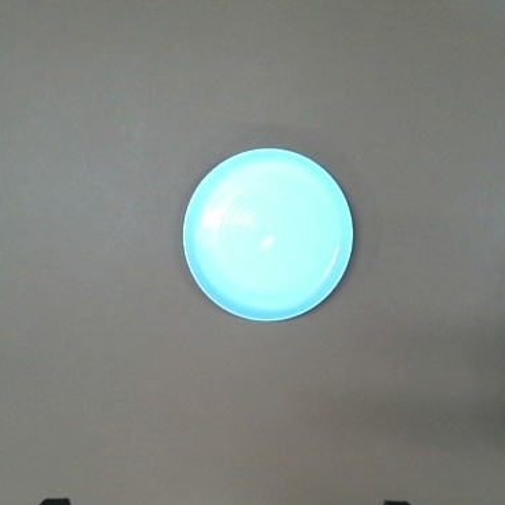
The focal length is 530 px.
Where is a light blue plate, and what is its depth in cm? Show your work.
Position in the image: (269, 216)
Opposite edges: (183, 234), (352, 234)
Size in pixels = 352 − 183 = 169 px
True size ≈ 18.4 cm
Distance = focal length × true size ÷ size in pixels = 530 × 18.4 ÷ 169 = 57.7 cm
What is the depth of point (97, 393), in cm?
63.1
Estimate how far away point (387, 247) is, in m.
0.582
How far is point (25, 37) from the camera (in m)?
0.582
